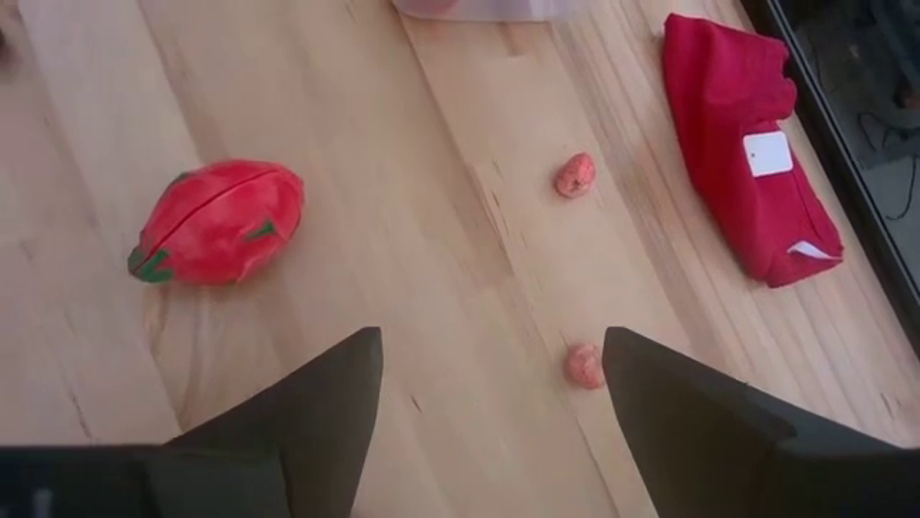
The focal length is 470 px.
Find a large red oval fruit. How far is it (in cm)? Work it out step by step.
Location: (224, 217)
Edges: (216, 164), (216, 282)
Size in pixels = 282 - 164 = 118 px
Physical size ≈ 4.8 cm
Depth = focal length · physical size / size in pixels = 470 · 4.8 / 118 = 19.1 cm
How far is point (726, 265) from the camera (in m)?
0.366
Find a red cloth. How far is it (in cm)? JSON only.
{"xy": [729, 88], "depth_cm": 35.8}
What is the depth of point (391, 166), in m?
0.265
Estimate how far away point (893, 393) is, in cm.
42.1
